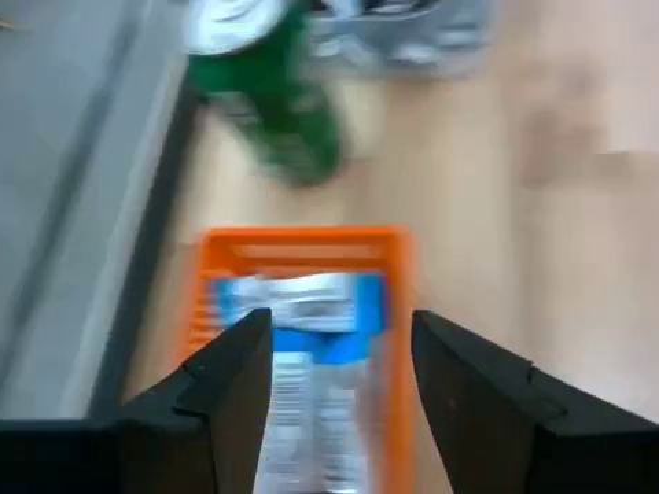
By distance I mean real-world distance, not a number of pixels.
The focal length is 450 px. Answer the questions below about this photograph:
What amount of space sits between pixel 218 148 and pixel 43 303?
1333mm

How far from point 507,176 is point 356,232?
0.363 ft

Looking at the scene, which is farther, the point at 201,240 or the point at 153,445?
the point at 201,240

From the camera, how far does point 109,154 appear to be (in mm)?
1497

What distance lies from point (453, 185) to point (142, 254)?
20.9 cm

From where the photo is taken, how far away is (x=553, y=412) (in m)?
0.062

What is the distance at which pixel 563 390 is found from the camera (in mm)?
69

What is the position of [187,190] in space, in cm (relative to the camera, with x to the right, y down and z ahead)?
(-10.5, -4.2, 32.2)

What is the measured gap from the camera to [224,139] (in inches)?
13.05

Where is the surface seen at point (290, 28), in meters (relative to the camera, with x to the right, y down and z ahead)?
(-0.017, -0.096, 0.195)

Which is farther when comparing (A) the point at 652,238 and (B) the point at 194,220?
(B) the point at 194,220

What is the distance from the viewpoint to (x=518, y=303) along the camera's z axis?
0.241m

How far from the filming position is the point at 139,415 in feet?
0.184

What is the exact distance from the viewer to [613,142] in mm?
260

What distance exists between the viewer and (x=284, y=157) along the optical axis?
25.5cm

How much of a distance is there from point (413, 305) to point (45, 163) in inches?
67.94

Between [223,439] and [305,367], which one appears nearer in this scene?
[223,439]

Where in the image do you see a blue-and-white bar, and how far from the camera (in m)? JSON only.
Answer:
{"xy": [302, 336], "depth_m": 0.231}
